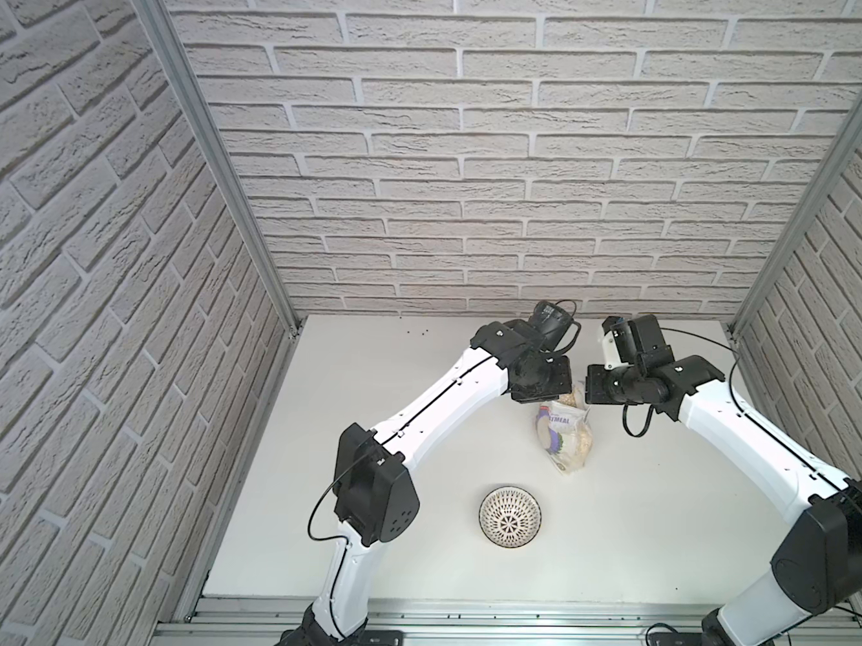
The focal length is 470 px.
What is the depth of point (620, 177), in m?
0.952
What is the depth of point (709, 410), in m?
0.553
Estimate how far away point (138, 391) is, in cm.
72.2
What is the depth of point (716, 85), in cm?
82.2
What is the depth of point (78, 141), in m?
0.609
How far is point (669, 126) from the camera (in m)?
0.874
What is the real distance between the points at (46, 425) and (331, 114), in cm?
65.8
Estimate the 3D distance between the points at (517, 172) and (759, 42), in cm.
44.8
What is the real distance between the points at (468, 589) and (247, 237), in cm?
86.7
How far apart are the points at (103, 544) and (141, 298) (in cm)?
36.1
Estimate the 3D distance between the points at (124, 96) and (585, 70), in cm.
72.0
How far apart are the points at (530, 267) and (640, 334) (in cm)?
52.8
